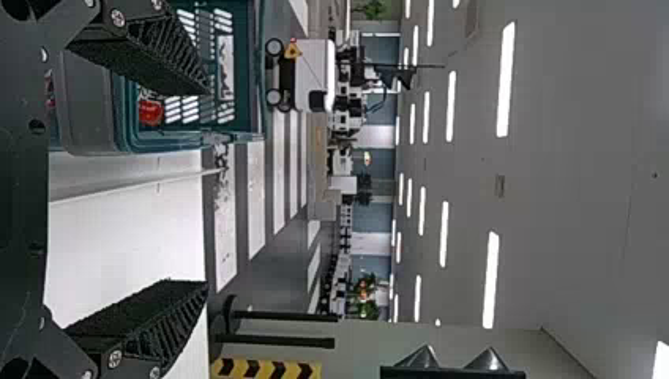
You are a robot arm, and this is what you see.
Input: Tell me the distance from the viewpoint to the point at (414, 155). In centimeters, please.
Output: 978.4cm
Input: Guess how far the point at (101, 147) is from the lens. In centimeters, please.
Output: 20.7cm
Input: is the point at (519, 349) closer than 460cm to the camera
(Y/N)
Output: Y
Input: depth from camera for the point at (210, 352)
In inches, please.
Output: 93.1in
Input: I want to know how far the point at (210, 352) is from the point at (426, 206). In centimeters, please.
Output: 664.1cm
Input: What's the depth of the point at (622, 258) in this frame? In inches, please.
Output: 83.7in
